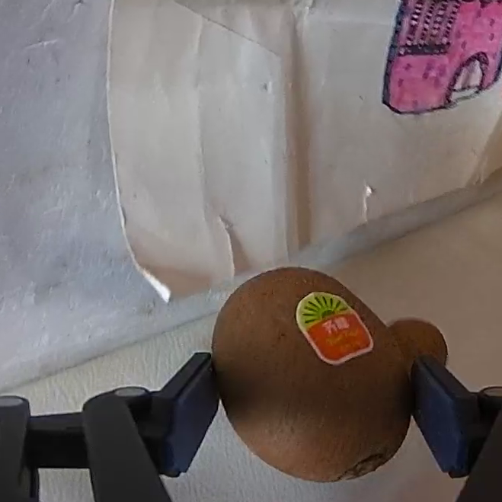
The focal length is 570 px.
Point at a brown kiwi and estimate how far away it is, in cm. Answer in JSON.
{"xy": [309, 374], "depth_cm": 12.9}
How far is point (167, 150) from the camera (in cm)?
12.7
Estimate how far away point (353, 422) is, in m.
0.127
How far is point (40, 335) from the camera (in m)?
0.148
